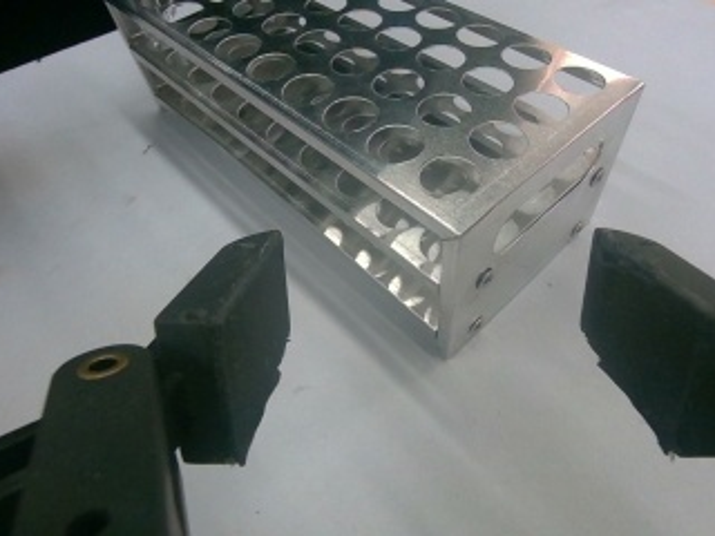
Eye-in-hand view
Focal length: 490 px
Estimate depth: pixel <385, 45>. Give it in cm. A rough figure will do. 19
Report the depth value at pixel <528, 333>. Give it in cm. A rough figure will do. 19
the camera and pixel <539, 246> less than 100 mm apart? no
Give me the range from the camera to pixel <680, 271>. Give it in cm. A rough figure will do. 8
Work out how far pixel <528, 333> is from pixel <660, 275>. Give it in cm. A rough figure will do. 12
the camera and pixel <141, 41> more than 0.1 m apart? yes
